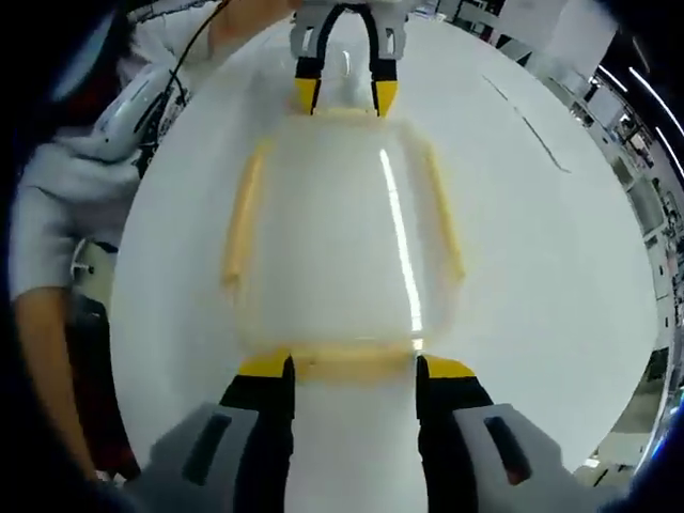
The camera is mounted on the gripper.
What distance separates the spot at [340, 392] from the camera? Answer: 4.5 inches
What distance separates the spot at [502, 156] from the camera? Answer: 7.9 inches
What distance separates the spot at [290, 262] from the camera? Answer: 5.5 inches
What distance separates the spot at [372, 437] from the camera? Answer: 4.2 inches
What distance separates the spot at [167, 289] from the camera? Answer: 4.9 inches
